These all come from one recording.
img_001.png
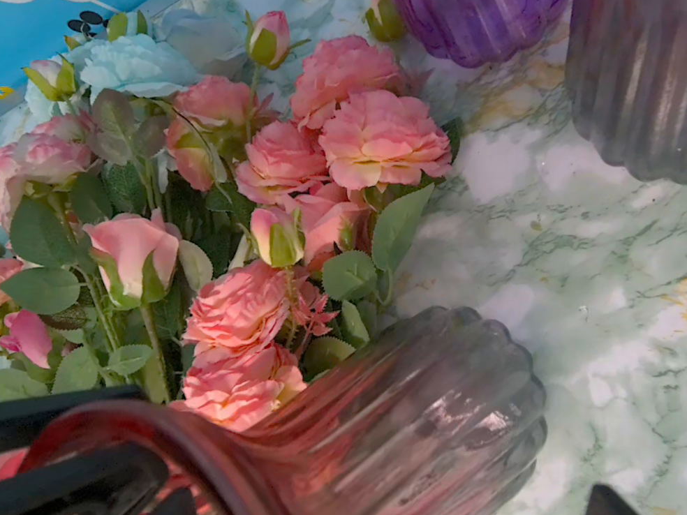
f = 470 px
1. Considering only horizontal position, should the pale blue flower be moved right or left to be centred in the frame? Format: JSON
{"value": "right"}
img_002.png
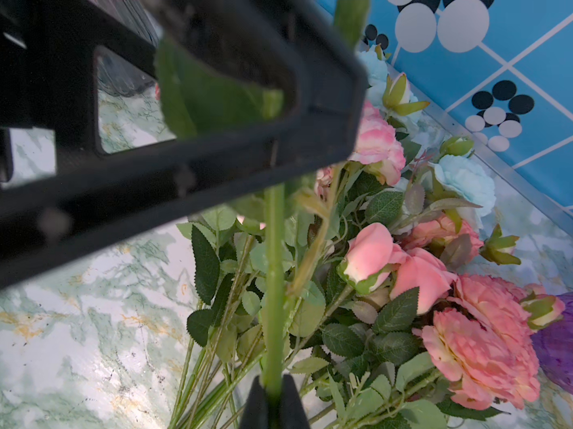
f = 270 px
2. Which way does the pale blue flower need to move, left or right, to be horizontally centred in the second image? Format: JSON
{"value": "left"}
